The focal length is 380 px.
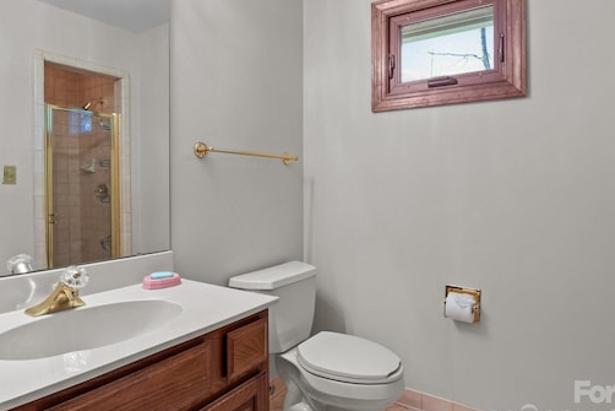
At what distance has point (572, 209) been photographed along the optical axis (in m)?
1.55

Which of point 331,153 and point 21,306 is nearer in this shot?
point 21,306

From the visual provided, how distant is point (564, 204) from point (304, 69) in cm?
148

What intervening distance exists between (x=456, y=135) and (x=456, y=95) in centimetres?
19

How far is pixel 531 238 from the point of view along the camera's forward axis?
64.6 inches

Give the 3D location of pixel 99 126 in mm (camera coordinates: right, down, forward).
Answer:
(-707, -268, 1291)

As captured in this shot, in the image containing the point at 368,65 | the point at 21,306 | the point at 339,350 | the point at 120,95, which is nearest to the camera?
the point at 21,306

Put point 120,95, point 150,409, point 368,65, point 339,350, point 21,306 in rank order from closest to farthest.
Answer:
point 150,409 → point 21,306 → point 120,95 → point 339,350 → point 368,65

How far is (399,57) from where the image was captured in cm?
195

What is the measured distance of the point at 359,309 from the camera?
2.11 meters

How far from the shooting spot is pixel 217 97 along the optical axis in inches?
66.5

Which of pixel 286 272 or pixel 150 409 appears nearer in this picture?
pixel 150 409

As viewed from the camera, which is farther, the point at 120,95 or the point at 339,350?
the point at 339,350

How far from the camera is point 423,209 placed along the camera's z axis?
1.88 m

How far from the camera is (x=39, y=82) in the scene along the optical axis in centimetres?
112

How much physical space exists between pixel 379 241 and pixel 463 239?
1.39ft

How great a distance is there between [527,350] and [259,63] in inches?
71.3

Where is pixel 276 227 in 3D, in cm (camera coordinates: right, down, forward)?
(-17, 12, 204)

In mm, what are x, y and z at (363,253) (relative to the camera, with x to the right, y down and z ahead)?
(301, 256, 2073)

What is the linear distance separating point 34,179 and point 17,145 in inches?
4.2

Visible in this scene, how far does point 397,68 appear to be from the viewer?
1.94 meters

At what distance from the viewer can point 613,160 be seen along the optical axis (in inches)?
58.2

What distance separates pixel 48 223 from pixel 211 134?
0.72 metres
